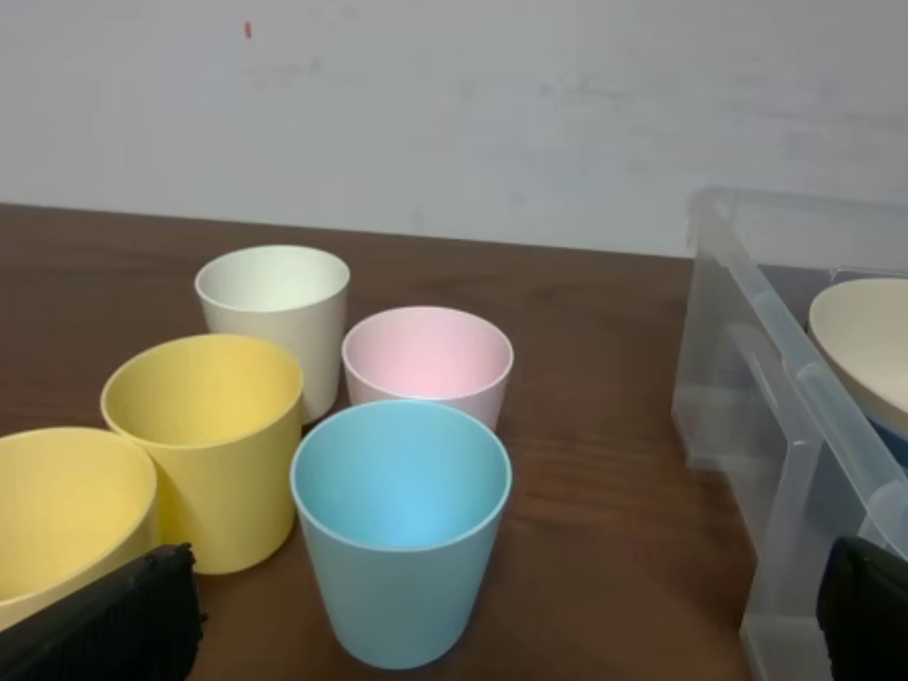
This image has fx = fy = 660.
**Question:** After turning the printed photo 360 degrees, which side of the blue cup seen at (400, 465) is the yellow cup seen at (199, 396) on, left or right?
**Answer:** left

**Question:** If this photo were flipped left to right, would the yellow cup seen at (199, 396) appear to the right or left of the blue cup seen at (400, 465)?
**Answer:** right

